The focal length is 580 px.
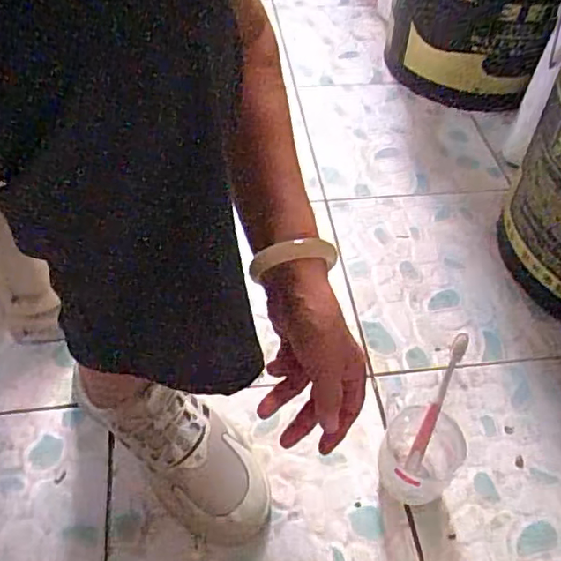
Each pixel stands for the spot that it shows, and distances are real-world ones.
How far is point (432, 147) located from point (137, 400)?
67.5 cm

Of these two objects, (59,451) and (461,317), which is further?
(461,317)

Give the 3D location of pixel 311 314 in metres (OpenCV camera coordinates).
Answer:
(0.024, 0.026, 0.442)

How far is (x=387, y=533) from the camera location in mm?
582

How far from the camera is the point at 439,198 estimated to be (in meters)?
0.88

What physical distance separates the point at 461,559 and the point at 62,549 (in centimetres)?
38.6

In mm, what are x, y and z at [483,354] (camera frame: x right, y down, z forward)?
(245, 89, 704)

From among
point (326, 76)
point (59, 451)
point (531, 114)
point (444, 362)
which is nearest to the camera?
point (59, 451)

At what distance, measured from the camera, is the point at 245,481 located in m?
0.56

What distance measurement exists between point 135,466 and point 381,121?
2.278 feet

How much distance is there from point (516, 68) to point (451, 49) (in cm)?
11.2

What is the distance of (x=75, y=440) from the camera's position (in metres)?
0.63

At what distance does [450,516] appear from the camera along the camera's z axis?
0.59 metres

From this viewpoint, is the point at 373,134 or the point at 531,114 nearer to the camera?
the point at 531,114

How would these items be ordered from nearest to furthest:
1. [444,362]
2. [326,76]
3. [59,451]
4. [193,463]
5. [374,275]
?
1. [193,463]
2. [59,451]
3. [444,362]
4. [374,275]
5. [326,76]

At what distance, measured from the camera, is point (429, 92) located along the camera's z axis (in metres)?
1.03

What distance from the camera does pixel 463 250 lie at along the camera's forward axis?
2.690 ft

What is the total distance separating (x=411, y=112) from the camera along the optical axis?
102.5cm

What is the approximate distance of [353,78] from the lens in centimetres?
111.2

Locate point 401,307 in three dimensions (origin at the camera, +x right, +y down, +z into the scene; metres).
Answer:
(0.156, 0.035, 0.751)

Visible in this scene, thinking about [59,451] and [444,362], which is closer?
[59,451]

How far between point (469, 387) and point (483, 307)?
0.11 m

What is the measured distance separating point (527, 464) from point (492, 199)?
1.326 feet
